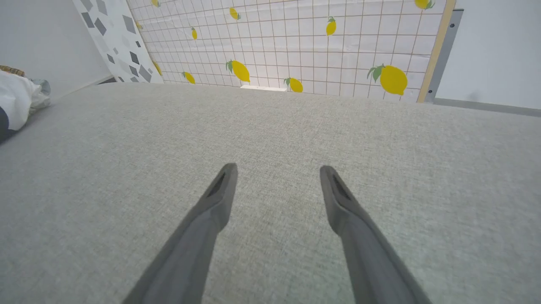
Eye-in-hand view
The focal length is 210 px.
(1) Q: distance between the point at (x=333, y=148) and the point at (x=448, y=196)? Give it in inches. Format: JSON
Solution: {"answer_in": 3.2}
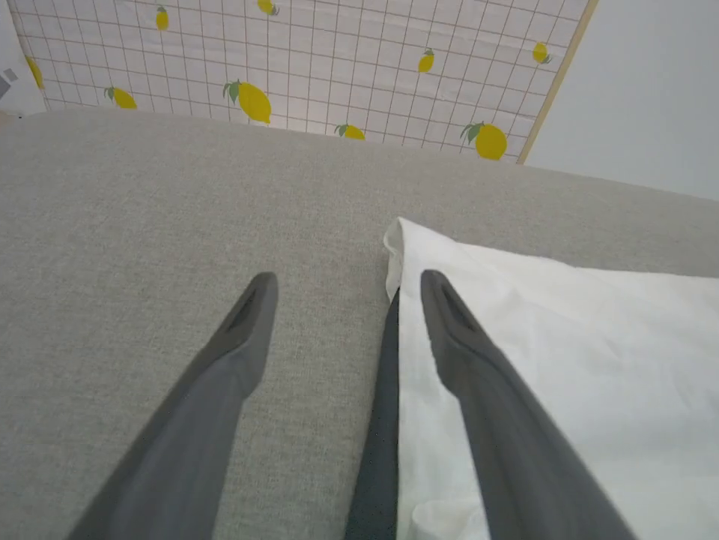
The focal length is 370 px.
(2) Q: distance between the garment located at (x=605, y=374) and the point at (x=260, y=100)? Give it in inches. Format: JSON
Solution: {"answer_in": 32.8}
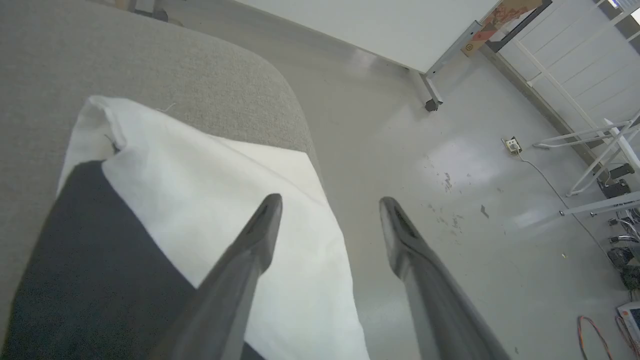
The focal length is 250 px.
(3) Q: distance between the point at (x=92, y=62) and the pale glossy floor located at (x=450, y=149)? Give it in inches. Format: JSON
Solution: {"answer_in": 47.6}
